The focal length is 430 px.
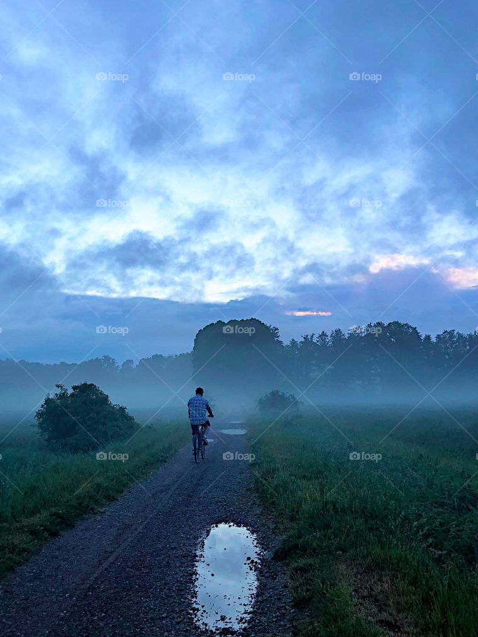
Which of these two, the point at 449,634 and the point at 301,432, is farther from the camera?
the point at 301,432

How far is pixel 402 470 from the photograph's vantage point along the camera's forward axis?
45.3ft

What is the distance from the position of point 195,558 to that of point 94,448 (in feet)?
52.9

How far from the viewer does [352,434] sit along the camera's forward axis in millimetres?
26353

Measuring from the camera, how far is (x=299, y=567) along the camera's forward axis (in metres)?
7.07

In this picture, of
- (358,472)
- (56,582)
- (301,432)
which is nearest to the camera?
(56,582)

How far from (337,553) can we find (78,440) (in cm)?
1855

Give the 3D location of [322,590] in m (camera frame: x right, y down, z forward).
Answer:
(1.09, 3.58, 5.84)

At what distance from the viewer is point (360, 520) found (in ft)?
27.3

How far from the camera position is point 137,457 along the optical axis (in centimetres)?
1804

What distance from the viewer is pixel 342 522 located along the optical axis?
332 inches

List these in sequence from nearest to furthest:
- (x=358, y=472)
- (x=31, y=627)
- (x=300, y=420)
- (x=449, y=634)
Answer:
(x=449, y=634) < (x=31, y=627) < (x=358, y=472) < (x=300, y=420)

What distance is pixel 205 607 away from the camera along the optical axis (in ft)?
20.1

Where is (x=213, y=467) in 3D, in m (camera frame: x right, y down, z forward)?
(-1.07, 6.05, 17.54)

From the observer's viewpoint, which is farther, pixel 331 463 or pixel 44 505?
pixel 331 463

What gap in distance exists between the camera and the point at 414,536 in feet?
25.9

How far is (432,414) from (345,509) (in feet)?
125

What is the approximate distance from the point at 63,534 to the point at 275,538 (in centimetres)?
451

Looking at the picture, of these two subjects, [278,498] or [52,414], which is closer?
[278,498]

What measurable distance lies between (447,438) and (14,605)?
73.4 ft

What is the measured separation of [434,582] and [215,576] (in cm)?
334

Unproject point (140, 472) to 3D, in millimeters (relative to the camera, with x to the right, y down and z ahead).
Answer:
(-3620, 5664, 15741)

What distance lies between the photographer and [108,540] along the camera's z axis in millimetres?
8903
